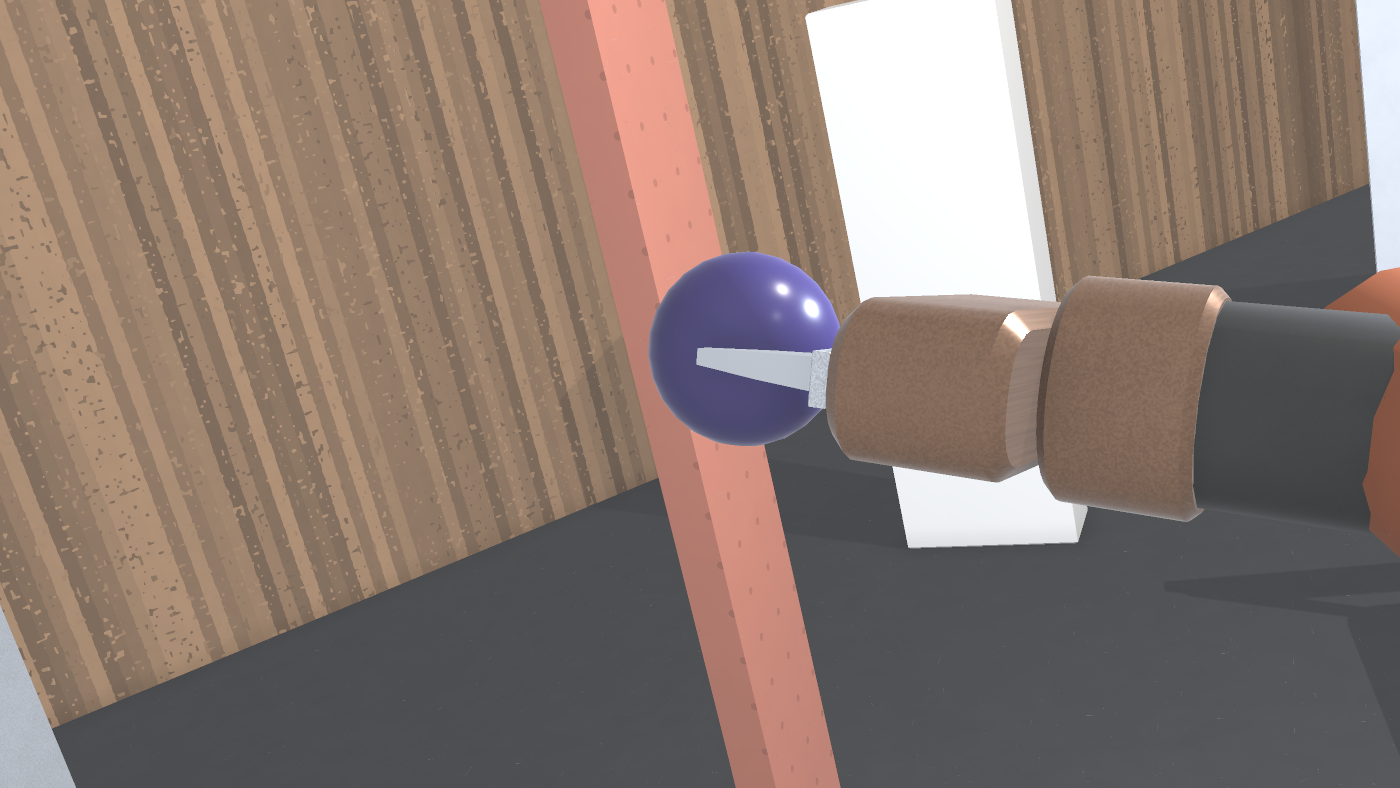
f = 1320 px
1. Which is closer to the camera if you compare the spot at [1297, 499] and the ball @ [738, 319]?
The spot at [1297, 499]
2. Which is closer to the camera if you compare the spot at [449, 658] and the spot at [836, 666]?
The spot at [836, 666]
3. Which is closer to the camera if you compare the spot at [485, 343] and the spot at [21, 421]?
The spot at [21, 421]
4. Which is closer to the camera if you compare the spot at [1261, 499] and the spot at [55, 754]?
The spot at [1261, 499]
